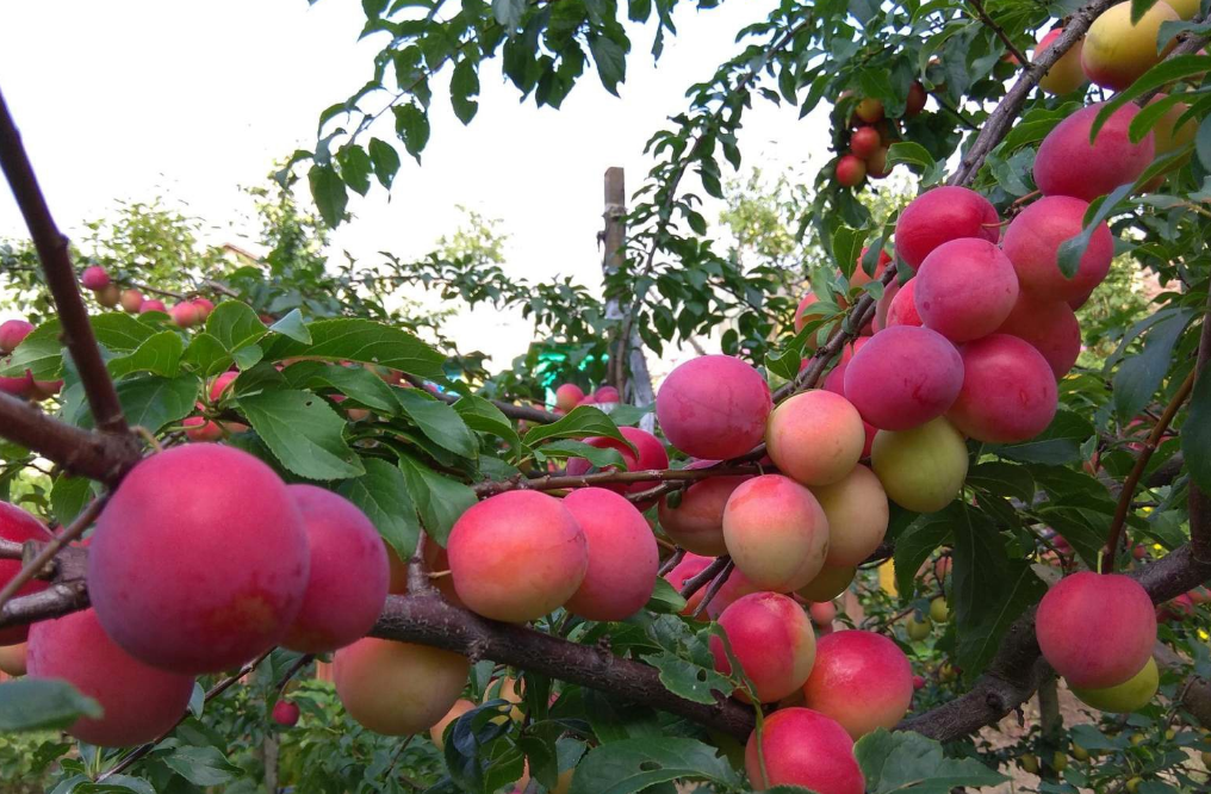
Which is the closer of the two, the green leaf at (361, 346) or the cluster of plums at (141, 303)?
green leaf
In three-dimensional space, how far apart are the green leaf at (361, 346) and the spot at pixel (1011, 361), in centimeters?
21.5
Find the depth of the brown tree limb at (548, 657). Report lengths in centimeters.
28.6
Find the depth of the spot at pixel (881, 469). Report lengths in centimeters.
34.6
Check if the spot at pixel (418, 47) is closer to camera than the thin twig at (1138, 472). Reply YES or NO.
NO.
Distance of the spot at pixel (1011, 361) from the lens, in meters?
0.329
